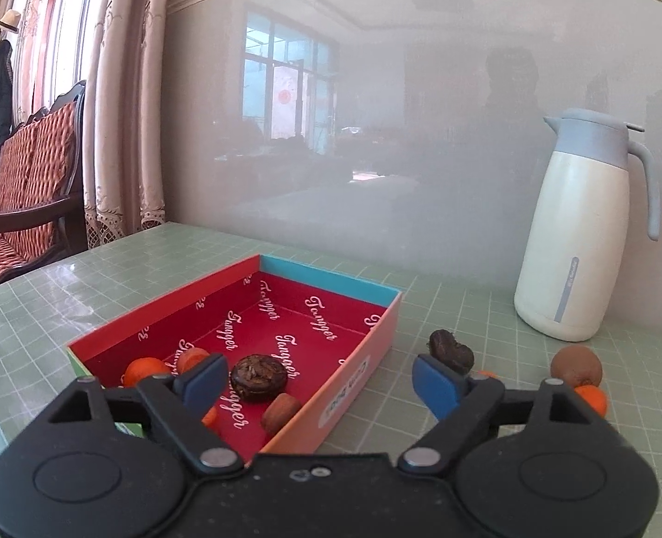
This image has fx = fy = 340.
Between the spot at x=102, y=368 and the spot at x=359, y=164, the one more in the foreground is the spot at x=102, y=368.
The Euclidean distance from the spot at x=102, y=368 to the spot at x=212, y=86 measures 595 mm.
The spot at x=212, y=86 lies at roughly 602 mm from the camera.
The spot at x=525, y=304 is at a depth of 364 mm.
